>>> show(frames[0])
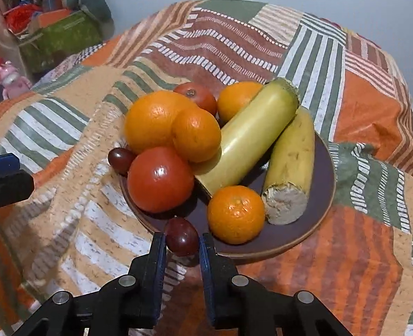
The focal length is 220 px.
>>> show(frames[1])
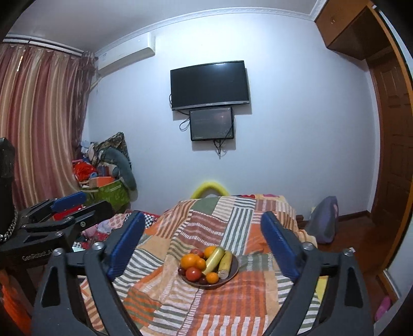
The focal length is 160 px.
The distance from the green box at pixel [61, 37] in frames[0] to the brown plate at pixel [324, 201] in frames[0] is 146 cm.
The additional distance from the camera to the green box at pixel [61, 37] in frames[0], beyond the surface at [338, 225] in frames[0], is 76 cm.
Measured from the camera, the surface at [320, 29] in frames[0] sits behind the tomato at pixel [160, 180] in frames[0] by 22 cm.
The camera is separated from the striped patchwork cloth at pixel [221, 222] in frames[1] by 70 cm.
